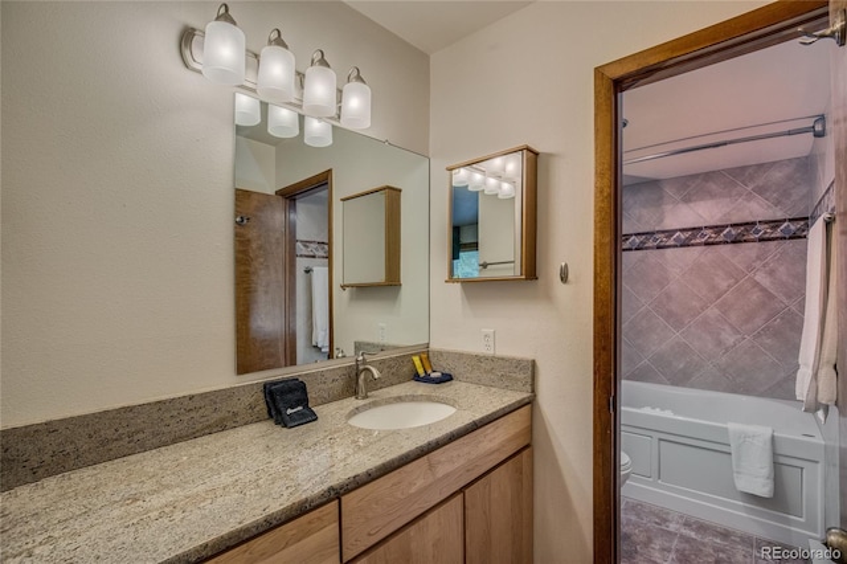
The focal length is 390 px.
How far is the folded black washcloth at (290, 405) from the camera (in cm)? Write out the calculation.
Endpoints: (283, 379), (296, 427)
True span ≈ 16.4 cm
Apparent span = sqrt((296 - 283)^2 + (427 - 379)^2) = 50 px
Depth = focal length * true span / apparent span = 390 * 16.4 / 50 = 127.9 cm
